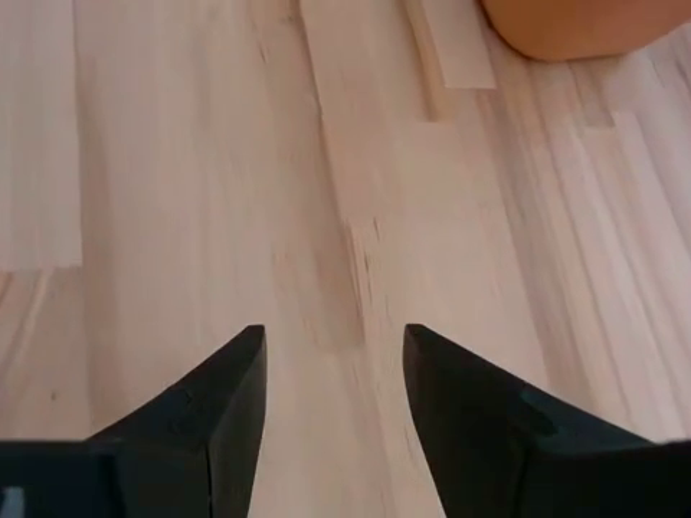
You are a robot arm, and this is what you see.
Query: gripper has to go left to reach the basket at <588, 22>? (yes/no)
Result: no
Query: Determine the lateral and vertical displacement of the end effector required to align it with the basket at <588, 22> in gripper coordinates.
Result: Aligning the claw with the basket at <588, 22> in the end effector's frame takes 17.7 centimetres right and 9.6 centimetres up.
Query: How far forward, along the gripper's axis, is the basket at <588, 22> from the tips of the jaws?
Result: Counting only the direction the gripper points, the basket at <588, 22> is ahead of the jaw tips by 23.4 centimetres.
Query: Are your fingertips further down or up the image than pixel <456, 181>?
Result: The fingertips are further down in the image.
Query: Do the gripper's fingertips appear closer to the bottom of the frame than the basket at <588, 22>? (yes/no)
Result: Yes.
